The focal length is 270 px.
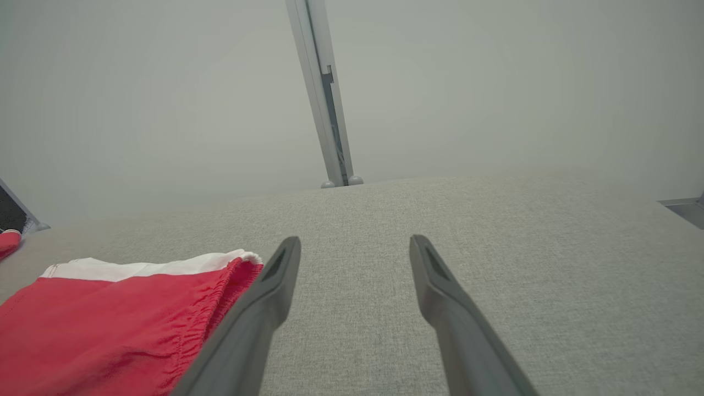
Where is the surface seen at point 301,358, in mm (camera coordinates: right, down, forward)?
(-35, 97, 186)

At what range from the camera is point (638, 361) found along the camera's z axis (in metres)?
0.154

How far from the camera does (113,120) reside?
0.646 metres

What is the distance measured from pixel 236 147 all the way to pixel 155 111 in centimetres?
19.9

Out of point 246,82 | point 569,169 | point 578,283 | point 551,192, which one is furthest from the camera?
point 246,82

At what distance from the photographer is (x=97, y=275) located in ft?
0.889

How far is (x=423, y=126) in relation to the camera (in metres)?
0.631

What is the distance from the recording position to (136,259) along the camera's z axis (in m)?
0.316

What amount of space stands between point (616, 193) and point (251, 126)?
2.199 feet

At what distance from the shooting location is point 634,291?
19.4 centimetres

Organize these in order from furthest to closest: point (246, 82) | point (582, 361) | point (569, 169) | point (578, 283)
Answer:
point (246, 82), point (569, 169), point (578, 283), point (582, 361)

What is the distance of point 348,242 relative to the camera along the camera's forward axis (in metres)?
0.285

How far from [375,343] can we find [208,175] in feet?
2.258

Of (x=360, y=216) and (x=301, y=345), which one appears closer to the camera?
(x=301, y=345)

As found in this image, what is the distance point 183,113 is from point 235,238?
49.0 centimetres

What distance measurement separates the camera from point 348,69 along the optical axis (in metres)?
0.581

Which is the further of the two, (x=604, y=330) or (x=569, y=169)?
(x=569, y=169)

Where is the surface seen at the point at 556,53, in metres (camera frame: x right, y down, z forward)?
(0.415, -0.336, 0.534)

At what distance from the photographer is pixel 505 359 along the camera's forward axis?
6.0 cm

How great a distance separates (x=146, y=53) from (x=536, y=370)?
0.823 meters

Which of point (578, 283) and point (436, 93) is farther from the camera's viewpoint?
point (436, 93)

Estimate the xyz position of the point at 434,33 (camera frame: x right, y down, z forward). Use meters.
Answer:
(0.164, -0.369, 0.534)

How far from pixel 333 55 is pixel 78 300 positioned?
575 millimetres
